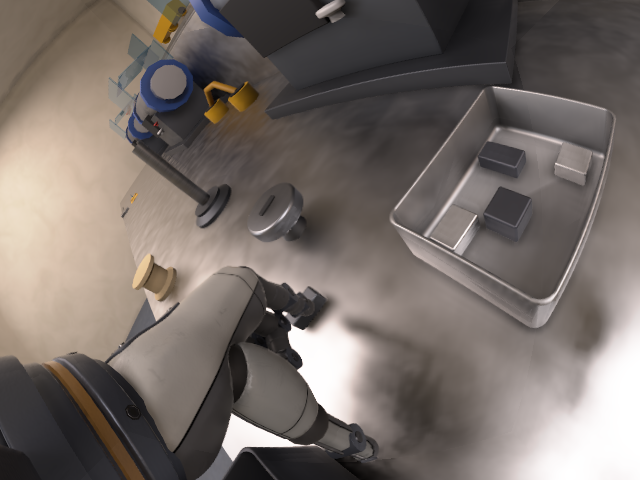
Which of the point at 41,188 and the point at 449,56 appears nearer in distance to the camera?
the point at 449,56

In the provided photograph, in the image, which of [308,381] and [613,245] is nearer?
[613,245]

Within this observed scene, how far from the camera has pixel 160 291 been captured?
1.507ft

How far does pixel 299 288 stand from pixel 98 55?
3.817m

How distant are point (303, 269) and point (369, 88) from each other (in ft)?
0.938

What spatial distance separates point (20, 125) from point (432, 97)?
151.45 inches

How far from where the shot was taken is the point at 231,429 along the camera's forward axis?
227 millimetres

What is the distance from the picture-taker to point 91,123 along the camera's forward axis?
228.0 cm

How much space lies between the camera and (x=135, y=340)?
7.1 centimetres

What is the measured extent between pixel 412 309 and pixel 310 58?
43.7cm

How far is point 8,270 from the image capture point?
181.6cm

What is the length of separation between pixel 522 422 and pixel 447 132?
267 mm

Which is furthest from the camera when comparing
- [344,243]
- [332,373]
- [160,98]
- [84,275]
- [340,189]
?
[84,275]

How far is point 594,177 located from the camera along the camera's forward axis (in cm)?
14.0

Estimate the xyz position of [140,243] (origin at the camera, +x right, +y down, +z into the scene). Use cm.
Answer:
(-59.8, 1.2, 81.5)

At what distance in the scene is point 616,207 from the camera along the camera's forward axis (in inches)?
4.83

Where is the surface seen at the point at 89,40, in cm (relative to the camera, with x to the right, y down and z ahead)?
(-269.0, -232.8, 192.1)

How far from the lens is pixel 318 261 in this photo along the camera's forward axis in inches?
10.97

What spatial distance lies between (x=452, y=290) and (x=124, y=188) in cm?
354.9

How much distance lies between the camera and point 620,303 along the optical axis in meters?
0.100

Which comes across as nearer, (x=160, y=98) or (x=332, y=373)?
(x=332, y=373)

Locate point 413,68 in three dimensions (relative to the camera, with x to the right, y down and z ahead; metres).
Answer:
(0.124, -0.227, 0.313)

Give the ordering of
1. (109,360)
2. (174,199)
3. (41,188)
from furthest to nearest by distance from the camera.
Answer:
(41,188)
(174,199)
(109,360)
